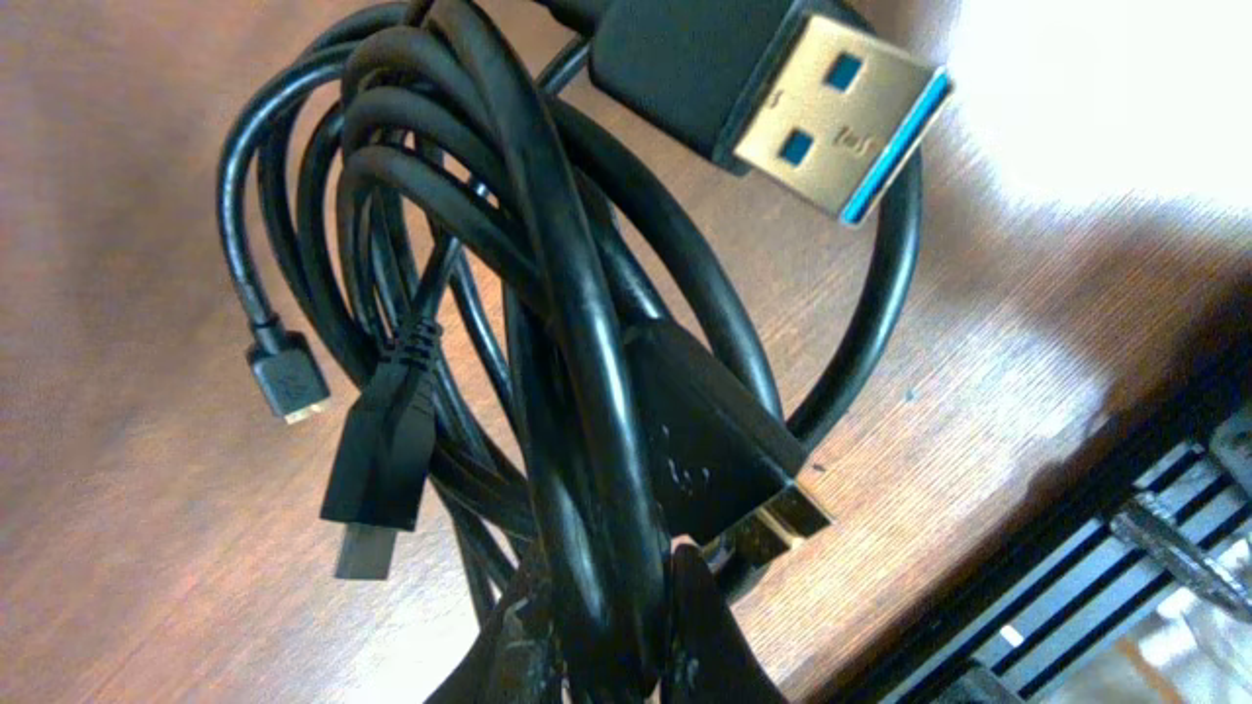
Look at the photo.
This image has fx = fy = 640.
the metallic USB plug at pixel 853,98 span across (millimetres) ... 22
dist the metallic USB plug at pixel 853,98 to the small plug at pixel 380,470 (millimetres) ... 103
